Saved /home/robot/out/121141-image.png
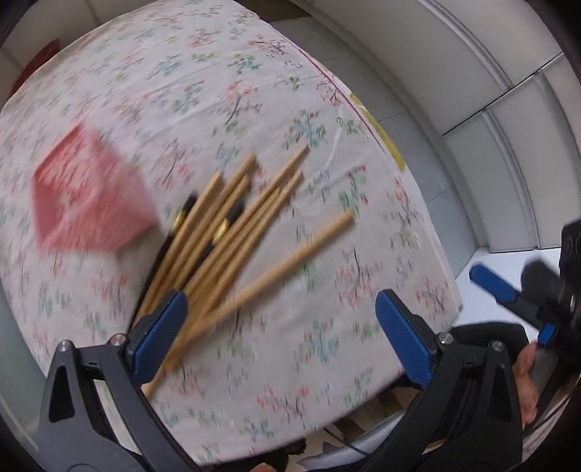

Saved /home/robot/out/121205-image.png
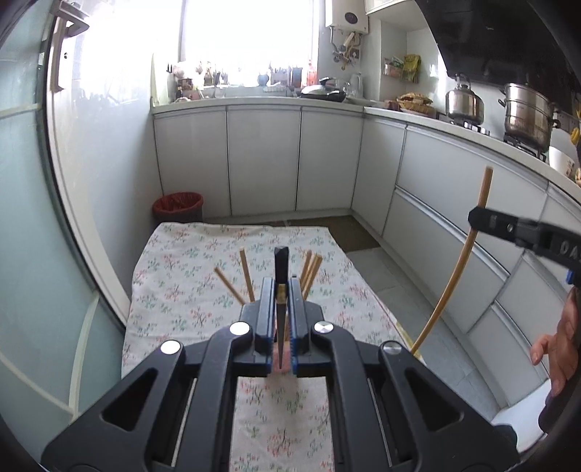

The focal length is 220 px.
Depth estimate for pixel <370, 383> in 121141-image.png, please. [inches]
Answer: 7.8
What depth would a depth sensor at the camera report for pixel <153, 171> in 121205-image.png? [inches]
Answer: 38.8
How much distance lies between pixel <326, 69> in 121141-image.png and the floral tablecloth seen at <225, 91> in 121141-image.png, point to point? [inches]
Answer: 5.4
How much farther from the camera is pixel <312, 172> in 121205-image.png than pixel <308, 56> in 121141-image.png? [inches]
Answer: 41.3
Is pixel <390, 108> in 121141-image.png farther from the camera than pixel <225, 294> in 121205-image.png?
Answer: yes
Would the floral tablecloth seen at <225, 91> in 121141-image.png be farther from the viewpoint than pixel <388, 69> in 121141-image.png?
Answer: no
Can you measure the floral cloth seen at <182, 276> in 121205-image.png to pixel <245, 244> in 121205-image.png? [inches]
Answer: 8.7
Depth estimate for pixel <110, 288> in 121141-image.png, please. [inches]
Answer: 7.1
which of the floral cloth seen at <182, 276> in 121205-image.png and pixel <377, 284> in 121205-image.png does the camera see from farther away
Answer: pixel <377, 284> in 121205-image.png
